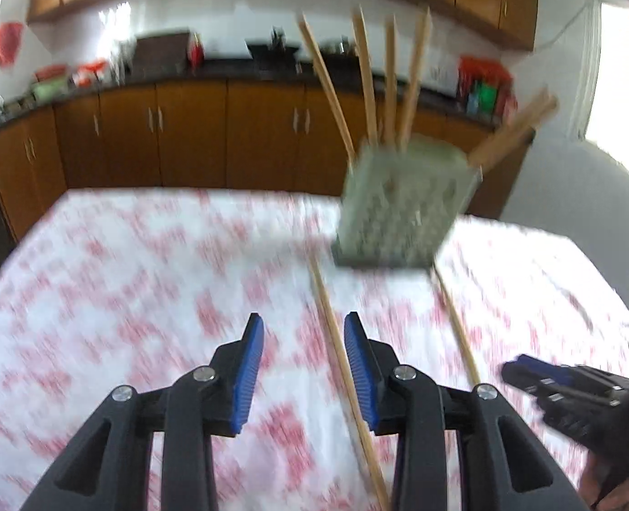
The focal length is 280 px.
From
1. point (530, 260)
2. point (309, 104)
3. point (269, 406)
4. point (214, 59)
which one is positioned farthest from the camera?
point (214, 59)

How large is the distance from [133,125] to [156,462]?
1.532m

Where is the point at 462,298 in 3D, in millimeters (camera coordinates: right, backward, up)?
(178, -299, -52)

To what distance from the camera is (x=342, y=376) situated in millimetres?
205

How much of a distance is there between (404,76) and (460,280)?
185.2 cm

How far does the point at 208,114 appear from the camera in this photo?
1168 mm

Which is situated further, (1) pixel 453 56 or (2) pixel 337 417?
(1) pixel 453 56

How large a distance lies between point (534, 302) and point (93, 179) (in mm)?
1974

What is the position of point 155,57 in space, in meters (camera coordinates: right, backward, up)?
(-1.016, -1.254, 1.288)

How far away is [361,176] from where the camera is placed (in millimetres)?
243

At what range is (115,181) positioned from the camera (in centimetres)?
129.1

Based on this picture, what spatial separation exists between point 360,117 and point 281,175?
51.0 cm

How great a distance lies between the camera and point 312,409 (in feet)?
0.589

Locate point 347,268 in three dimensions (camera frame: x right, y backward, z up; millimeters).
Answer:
(36, -310, -15)

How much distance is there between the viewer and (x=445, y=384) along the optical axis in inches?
8.14

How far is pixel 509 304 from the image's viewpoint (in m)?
0.304

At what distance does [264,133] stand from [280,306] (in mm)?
1226

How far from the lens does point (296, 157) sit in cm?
137.2

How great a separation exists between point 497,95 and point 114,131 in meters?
2.466

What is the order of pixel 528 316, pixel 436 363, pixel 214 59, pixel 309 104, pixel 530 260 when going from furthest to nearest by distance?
pixel 214 59
pixel 309 104
pixel 530 260
pixel 528 316
pixel 436 363

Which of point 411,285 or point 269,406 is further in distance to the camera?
point 411,285

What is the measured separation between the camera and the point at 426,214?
0.893 ft

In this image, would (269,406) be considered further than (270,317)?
No
